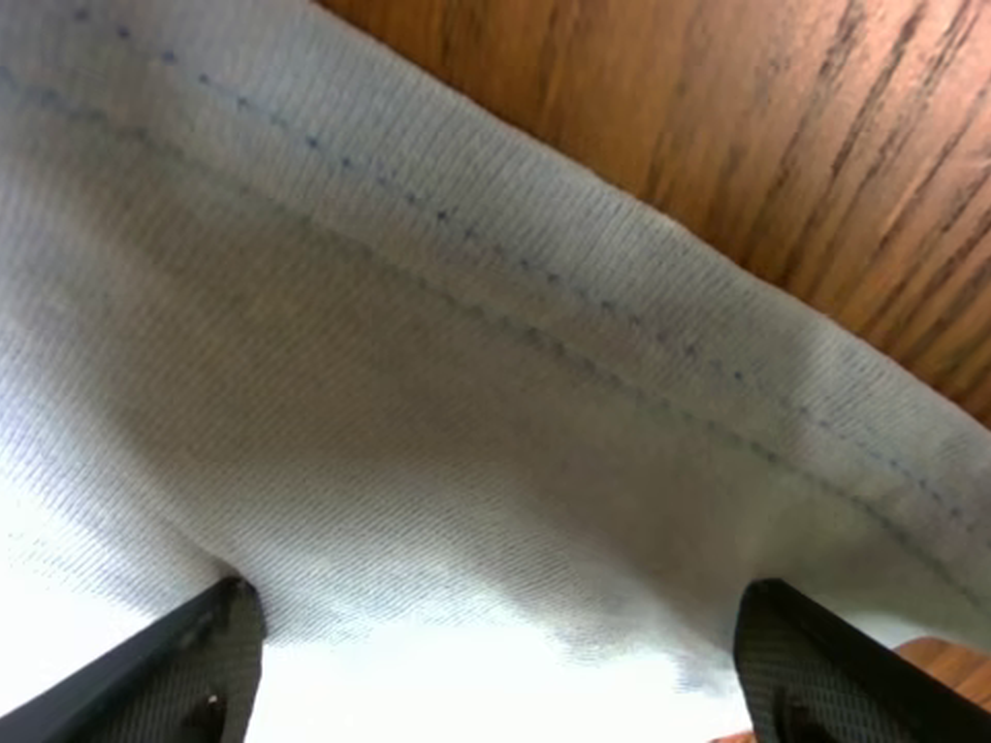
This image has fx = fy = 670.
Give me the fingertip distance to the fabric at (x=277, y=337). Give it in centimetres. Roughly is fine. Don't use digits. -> Five centimetres
